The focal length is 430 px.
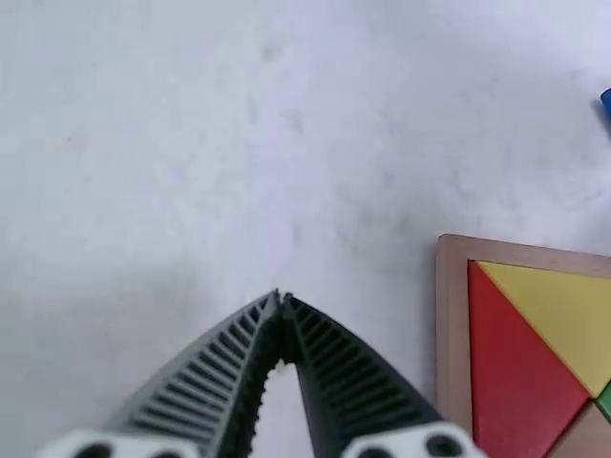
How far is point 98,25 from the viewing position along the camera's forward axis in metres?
0.166

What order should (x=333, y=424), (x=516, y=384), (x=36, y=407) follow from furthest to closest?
(x=516, y=384) > (x=36, y=407) > (x=333, y=424)

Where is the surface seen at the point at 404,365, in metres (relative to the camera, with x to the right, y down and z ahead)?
(0.039, 0.051, 0.155)

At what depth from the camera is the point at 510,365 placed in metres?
0.154

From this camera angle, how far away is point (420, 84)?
0.186 metres

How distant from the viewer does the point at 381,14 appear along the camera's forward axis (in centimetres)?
19.2

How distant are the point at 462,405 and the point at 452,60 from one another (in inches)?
5.56

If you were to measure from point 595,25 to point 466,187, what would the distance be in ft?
0.389

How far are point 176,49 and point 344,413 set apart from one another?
0.146 metres

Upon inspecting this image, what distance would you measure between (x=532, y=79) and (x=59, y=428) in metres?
0.228

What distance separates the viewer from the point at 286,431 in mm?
143

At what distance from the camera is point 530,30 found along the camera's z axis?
20.4cm

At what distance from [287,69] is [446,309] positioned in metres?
0.112

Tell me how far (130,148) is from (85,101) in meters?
0.024

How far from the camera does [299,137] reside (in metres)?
0.170

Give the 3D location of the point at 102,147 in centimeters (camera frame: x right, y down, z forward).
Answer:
(-6.8, -2.7, 15.5)

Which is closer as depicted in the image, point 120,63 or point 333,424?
point 333,424

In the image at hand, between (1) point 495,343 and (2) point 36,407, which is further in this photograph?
(1) point 495,343

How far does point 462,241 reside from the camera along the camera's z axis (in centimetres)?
16.4

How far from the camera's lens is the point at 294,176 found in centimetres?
16.5

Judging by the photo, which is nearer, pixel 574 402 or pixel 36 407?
pixel 36 407

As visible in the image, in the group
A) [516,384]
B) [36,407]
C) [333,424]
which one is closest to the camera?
[333,424]

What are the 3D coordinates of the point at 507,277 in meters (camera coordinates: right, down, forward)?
(0.079, 0.020, 0.163)
